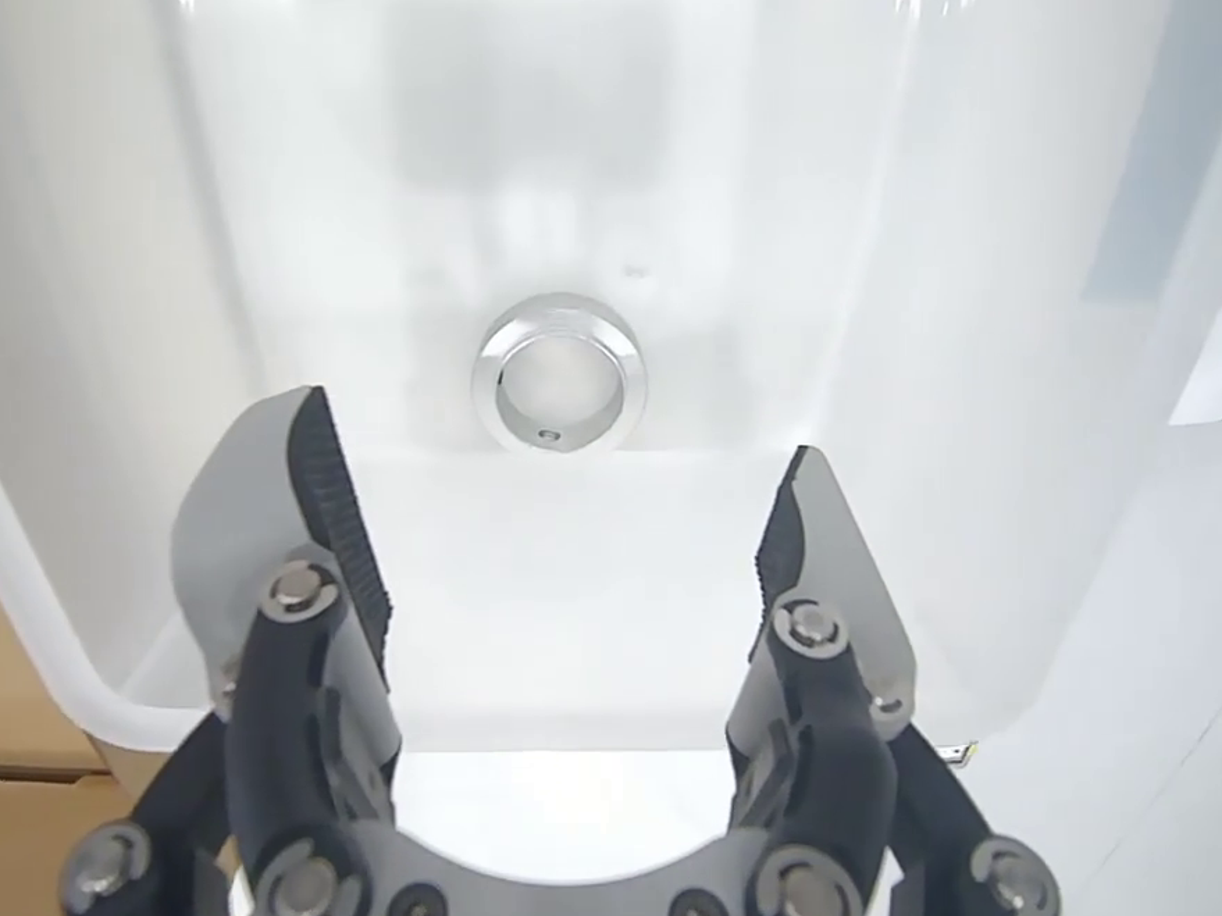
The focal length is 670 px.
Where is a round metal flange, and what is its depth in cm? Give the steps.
Location: (587, 401)
Opposite edges: (473, 373), (645, 373)
Apparent span = 645 - 473 = 172 px
True span ≈ 4.8 cm
Distance from the camera = focal length × true span / apparent span = 670 × 4.8 / 172 = 18.7 cm
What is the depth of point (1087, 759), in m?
1.484
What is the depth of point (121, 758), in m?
0.286
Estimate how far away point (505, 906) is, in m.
0.059
